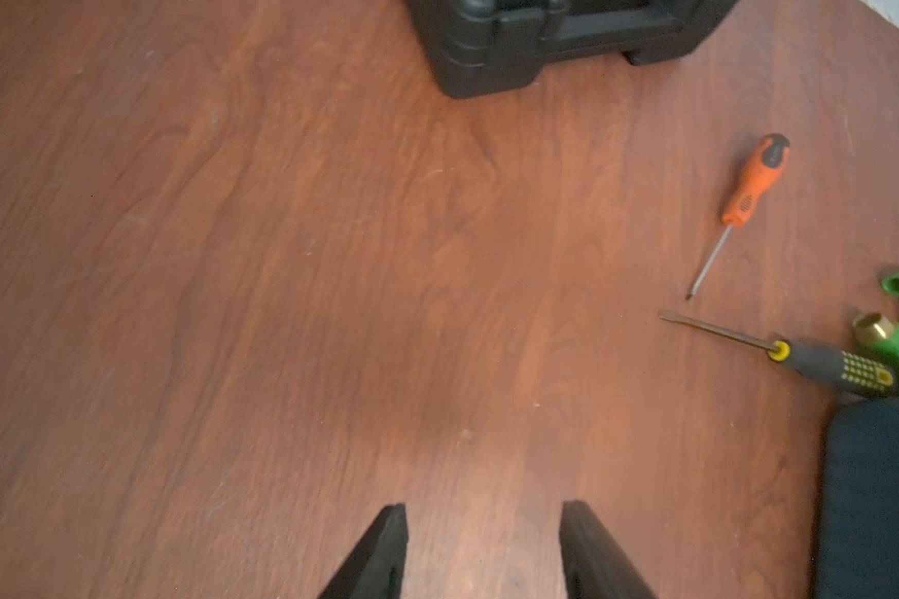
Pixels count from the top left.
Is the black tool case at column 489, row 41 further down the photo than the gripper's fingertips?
No.
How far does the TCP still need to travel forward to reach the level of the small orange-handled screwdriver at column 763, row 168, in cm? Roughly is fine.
23 cm.
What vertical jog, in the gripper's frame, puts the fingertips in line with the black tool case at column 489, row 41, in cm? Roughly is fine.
Up by 13 cm.
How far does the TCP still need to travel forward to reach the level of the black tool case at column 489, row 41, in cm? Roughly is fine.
17 cm.
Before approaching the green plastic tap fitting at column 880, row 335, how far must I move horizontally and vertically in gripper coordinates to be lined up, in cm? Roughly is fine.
Right by 32 cm, down by 5 cm.
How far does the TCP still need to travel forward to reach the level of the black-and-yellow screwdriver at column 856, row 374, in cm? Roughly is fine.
15 cm.
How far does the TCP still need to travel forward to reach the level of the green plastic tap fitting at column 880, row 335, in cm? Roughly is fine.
18 cm.
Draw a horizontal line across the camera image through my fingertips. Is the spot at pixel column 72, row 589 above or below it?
Below.
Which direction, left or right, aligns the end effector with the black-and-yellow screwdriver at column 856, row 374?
Right.
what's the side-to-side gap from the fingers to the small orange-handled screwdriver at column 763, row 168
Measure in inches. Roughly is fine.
Right by 9 in.
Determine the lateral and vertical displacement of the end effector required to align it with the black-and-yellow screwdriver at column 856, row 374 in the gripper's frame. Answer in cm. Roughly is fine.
Right by 27 cm, down by 6 cm.
